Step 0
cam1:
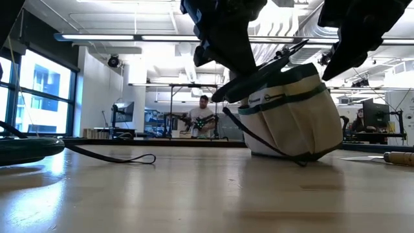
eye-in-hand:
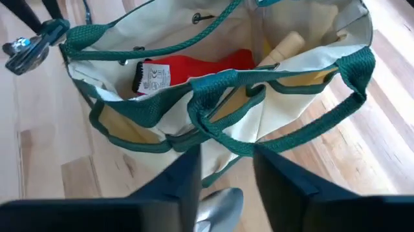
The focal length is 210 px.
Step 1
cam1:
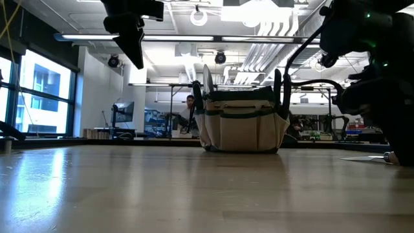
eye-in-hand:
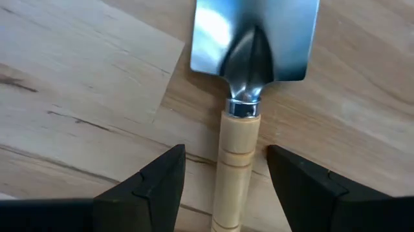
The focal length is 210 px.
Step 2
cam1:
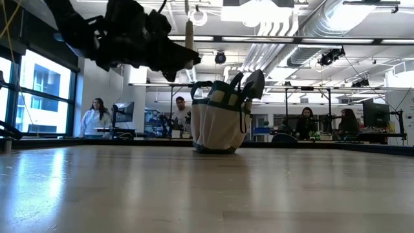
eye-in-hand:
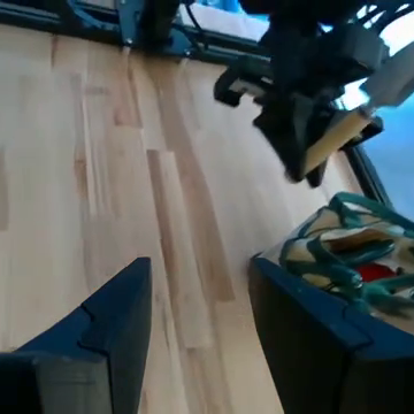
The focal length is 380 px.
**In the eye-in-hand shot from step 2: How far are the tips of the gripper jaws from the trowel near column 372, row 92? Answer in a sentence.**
The trowel near column 372, row 92 is located 12.3 inches from the end effector's fingertips.

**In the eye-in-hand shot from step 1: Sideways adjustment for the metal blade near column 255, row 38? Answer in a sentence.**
Relative to the jaws, the side-to-side position of the metal blade near column 255, row 38 is 0.2 inches to the right.

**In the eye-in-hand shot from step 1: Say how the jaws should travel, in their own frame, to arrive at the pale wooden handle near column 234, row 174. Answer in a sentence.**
In the end effector's own frame, reaching the pale wooden handle near column 234, row 174 takes a move of 0.0 inches to the right, 0.1 inches down and 0.6 inches back.

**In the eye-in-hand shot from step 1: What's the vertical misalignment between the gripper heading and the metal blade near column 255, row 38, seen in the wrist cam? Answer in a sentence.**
To bring the jaws onto the metal blade near column 255, row 38 vertically in the wrist view, the gripper should travel 2.2 inches up.

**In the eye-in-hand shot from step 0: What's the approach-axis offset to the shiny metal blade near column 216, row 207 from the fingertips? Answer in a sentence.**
Along where the gripper points, the separation between its tips and the shiny metal blade near column 216, row 207 is 3.3 inches.

